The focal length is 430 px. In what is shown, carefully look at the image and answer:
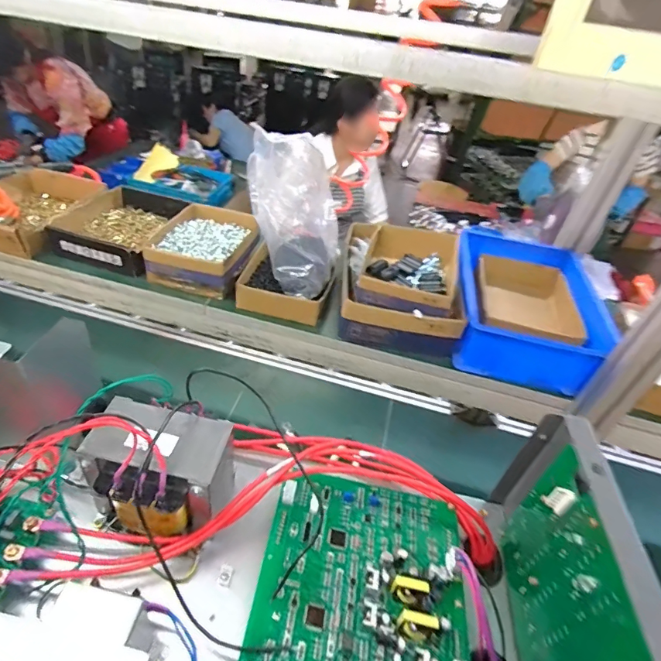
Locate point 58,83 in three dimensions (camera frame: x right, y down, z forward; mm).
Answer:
(-1213, -1102, 1826)

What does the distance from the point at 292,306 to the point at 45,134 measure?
7.872ft

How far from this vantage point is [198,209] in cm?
76.0

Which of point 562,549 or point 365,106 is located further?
point 365,106

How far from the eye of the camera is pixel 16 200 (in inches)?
32.41

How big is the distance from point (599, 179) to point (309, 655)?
0.786 m

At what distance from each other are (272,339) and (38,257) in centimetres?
43.1

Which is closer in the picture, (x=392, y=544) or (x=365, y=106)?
(x=392, y=544)

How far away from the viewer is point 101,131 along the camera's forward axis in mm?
2206

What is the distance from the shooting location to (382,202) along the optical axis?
6.544 ft

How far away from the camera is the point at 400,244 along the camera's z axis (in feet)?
2.387

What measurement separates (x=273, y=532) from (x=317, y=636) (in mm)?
87

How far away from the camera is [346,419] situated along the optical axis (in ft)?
3.976

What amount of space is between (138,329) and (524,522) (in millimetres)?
1200

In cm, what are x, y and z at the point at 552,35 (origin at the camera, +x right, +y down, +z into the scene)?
(17.0, -22.9, 34.4)

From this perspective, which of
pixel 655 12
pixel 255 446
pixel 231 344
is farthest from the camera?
pixel 231 344

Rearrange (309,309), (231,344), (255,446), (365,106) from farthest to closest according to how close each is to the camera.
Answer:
(365,106)
(231,344)
(309,309)
(255,446)

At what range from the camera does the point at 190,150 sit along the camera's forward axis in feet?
7.219

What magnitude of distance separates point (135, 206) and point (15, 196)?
230 millimetres

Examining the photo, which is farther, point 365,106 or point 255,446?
point 365,106

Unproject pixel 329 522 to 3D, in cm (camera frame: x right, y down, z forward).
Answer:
(-0.3, 17.9, 40.5)

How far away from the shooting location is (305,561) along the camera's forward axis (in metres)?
0.375

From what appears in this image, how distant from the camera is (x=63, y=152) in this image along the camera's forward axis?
1957 mm
